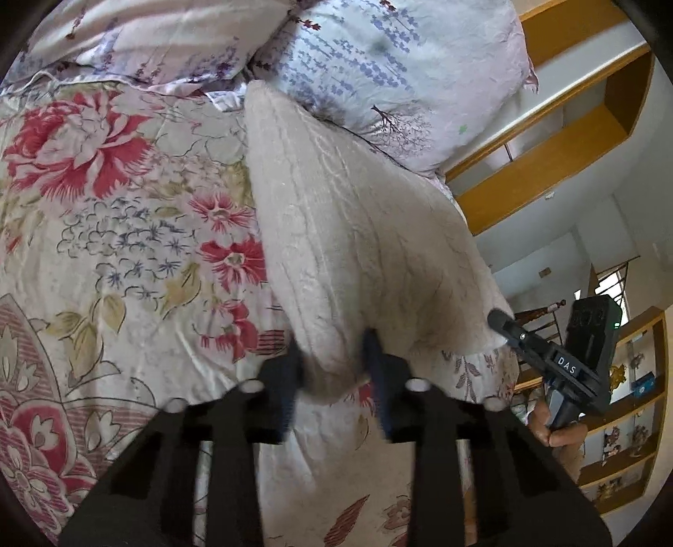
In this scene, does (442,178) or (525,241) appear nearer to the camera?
(442,178)

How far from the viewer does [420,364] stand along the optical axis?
0.214 metres

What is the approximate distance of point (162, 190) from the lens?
117mm

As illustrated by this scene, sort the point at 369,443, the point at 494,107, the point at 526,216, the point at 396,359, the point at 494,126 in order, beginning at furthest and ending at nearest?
the point at 526,216
the point at 494,126
the point at 494,107
the point at 369,443
the point at 396,359

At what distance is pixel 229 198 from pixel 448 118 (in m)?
0.344

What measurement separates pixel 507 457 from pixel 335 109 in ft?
1.104

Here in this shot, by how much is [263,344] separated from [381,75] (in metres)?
0.302

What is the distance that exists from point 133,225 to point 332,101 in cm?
25.3

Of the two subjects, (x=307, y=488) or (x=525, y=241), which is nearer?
(x=307, y=488)

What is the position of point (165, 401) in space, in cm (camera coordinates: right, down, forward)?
(-7.0, 5.2, 8.0)

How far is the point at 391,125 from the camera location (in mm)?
312

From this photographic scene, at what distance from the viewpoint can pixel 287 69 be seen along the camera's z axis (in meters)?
0.202

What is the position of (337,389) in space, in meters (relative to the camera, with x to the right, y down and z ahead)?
(0.001, 0.052, 0.110)

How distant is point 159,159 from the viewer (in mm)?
121

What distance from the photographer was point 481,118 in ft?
1.093

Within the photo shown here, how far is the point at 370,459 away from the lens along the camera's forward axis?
0.426ft

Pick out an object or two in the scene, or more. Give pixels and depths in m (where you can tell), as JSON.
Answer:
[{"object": "floral bedspread", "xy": [125, 235], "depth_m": 0.094}, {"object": "beige ribbed garment", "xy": [348, 235]}]

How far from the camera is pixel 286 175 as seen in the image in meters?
0.118
